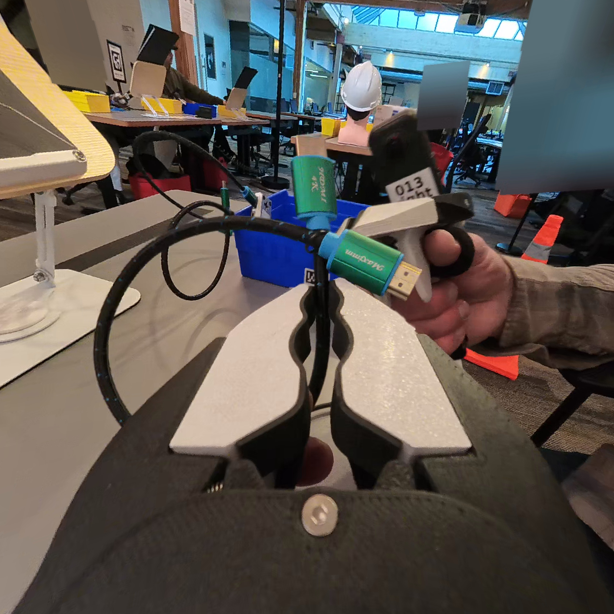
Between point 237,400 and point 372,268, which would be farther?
point 372,268

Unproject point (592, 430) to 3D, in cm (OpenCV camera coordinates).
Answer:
(115.9, 50.0, 114.3)

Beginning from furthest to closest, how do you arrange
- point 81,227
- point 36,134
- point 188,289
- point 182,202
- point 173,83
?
point 173,83 > point 182,202 > point 81,227 > point 188,289 > point 36,134

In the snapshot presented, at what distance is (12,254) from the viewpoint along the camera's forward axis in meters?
0.50

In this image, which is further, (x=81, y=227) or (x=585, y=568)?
(x=81, y=227)

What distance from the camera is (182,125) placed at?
2545 millimetres

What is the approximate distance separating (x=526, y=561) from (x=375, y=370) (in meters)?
0.04

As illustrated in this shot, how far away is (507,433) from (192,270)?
512mm

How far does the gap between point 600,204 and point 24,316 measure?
293.8cm

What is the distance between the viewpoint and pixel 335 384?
0.08m

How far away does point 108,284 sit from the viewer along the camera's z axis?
0.45 m

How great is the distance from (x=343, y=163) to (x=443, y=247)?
122.77 inches

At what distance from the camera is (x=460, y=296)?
24.2cm

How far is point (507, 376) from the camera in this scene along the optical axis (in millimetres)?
1326

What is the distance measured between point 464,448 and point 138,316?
1.379 ft

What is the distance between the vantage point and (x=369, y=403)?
7.1 cm

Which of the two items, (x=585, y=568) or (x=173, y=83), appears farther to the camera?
(x=173, y=83)

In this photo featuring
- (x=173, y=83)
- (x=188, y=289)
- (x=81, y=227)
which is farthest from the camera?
(x=173, y=83)

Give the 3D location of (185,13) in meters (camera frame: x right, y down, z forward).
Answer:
(-1.396, -3.405, 3.573)

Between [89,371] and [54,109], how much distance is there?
30.6 cm

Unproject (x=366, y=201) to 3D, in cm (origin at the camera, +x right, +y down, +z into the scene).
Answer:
(49.5, -86.2, 242.3)

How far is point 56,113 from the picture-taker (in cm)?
36.3

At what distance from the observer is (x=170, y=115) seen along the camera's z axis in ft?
8.51
